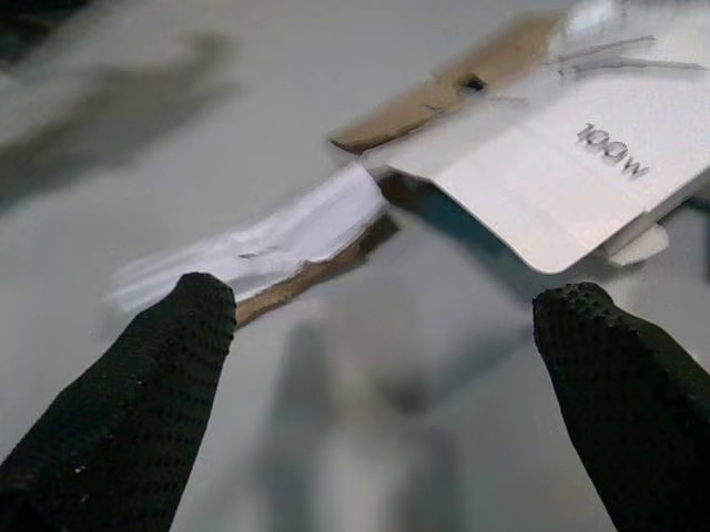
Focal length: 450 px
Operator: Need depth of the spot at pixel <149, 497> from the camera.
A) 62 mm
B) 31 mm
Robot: A
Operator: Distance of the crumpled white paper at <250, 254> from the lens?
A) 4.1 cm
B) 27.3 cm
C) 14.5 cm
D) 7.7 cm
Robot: C
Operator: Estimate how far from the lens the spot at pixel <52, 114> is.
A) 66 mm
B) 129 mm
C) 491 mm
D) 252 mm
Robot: D
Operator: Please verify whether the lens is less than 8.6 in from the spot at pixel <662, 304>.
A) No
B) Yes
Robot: B
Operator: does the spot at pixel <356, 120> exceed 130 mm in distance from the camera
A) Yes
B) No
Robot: A
